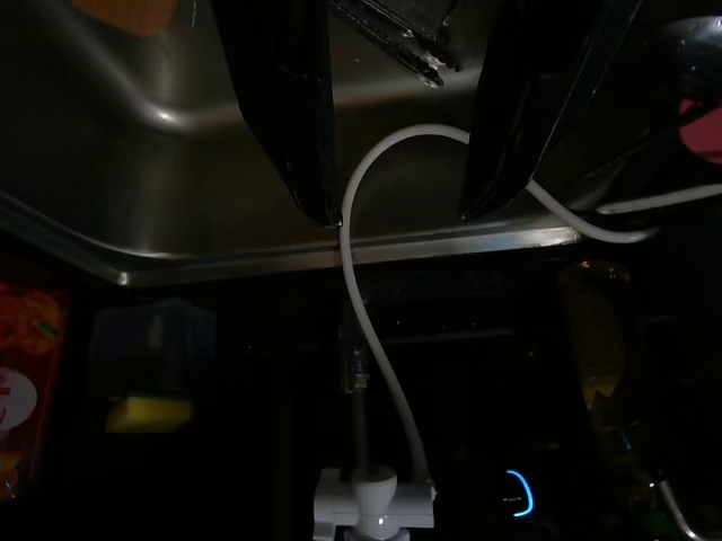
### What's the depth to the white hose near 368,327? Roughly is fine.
approx. 44 cm

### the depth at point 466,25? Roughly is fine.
approx. 45 cm

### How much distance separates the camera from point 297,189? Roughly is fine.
approx. 9 cm

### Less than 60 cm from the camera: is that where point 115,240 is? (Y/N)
Y

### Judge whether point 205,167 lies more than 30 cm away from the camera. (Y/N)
Y

